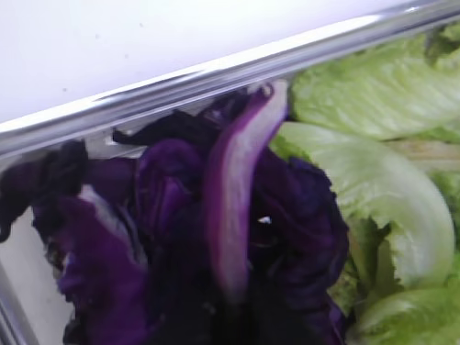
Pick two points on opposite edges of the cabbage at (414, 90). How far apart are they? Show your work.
Actual span ≈ 3.0 cm
Edges: (399, 40), (426, 129)
Span in the image = √((426 - 399)² + (129 - 40)²) = 93 px
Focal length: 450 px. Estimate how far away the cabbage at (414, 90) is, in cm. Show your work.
Depth = focal length · actual span / span in the image = 450 · 3.0 / 93 = 14.5 cm
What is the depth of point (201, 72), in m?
0.147
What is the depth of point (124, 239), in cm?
13.6
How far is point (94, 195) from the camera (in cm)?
12.8
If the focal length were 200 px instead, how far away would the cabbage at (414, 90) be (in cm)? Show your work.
Depth = focal length · actual span / span in the image = 200 · 3.0 / 93 = 6.5 cm
